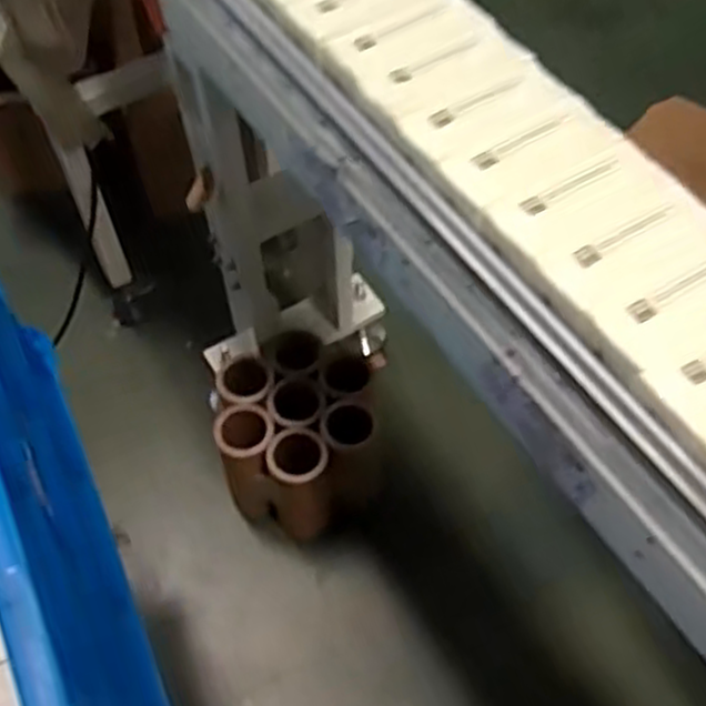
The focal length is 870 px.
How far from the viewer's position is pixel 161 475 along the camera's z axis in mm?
1676

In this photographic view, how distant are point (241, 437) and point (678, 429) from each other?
0.971 m

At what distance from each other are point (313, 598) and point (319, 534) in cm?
12.2

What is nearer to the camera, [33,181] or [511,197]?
[511,197]

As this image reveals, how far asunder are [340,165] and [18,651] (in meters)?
0.503

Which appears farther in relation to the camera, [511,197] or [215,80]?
[215,80]

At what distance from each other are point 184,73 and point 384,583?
97.4 cm

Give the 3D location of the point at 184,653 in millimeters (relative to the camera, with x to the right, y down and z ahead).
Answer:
(-290, 518, 1487)

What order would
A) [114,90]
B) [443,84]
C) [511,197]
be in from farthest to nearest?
[114,90] → [443,84] → [511,197]

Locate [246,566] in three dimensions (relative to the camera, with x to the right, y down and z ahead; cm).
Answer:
(-19.2, 38.8, 156.8)

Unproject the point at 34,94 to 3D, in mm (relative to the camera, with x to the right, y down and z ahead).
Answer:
(-504, -409, 1399)

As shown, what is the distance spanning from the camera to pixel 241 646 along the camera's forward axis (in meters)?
1.490

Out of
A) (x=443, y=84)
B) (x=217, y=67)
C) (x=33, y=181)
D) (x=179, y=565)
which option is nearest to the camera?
(x=443, y=84)

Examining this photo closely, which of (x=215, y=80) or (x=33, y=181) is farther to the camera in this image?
(x=33, y=181)

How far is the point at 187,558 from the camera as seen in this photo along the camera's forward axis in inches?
62.20

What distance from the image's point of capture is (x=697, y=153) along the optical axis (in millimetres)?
2106

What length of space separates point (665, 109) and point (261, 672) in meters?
1.674

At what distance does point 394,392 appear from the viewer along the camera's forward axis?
172.9cm

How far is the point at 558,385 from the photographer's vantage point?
0.657 m

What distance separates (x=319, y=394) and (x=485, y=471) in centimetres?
39.6

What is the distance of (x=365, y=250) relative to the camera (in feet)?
2.750

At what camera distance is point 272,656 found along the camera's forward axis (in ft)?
4.848

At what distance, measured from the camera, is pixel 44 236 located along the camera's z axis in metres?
2.052
